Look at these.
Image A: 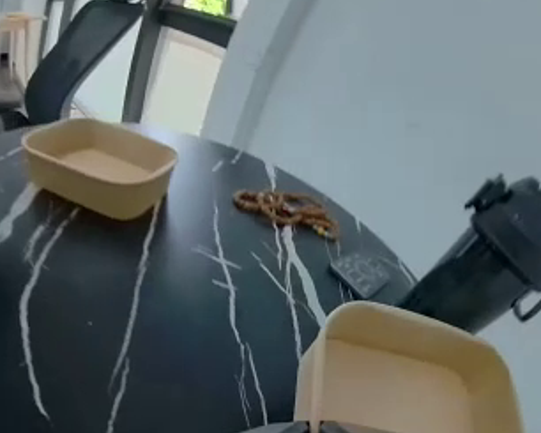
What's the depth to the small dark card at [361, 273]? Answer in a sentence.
The small dark card at [361, 273] appears at a camera distance of 0.340 m.

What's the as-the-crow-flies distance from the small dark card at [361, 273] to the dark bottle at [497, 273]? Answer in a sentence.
The distance separating the small dark card at [361, 273] and the dark bottle at [497, 273] is roughly 0.195 m.

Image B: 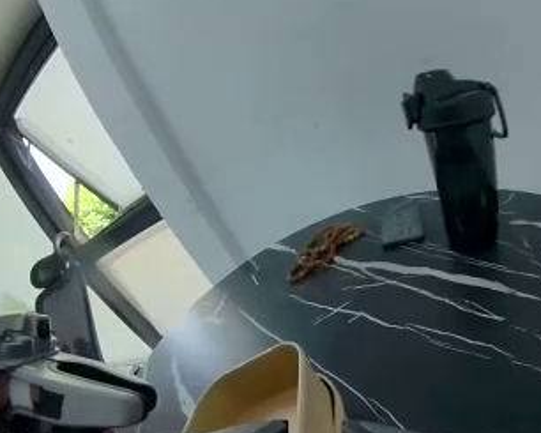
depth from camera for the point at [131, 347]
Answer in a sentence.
From the lens, the point at [131, 347] is about 1.453 m away.

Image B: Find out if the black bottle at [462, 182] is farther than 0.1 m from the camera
Yes.

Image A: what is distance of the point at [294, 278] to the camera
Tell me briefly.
The scene depth at the point at [294, 278] is 0.298 m.

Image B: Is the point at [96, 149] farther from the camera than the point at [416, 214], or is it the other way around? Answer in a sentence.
When the point at [96, 149] and the point at [416, 214] are compared by camera distance, the farther is the point at [96, 149].

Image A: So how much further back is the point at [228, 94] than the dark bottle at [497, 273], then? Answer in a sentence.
The depth of the point at [228, 94] minus the depth of the dark bottle at [497, 273] comes out to 0.437 m.

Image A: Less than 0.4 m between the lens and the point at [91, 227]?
Yes.

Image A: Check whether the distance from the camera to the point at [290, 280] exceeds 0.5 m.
No.

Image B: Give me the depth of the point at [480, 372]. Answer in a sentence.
Relative to the camera, the point at [480, 372] sits at a depth of 0.152 m.

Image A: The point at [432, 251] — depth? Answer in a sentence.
From where the picture was taken, the point at [432, 251] is about 0.419 m away.

